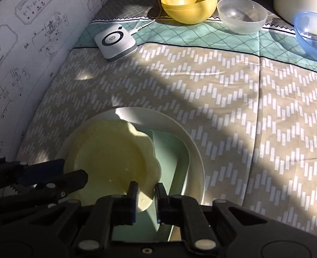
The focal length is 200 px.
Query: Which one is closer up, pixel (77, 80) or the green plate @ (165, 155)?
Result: the green plate @ (165, 155)
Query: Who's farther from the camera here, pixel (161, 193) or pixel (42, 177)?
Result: pixel (42, 177)
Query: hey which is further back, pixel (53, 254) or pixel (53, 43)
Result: pixel (53, 43)
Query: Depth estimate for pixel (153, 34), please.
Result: 13.1 in
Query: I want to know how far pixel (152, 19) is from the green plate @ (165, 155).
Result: 11.4 in
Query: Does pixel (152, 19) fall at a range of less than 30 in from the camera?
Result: yes
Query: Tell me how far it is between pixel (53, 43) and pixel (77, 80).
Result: 4.2 in
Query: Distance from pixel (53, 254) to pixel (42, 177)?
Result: 5.4 in
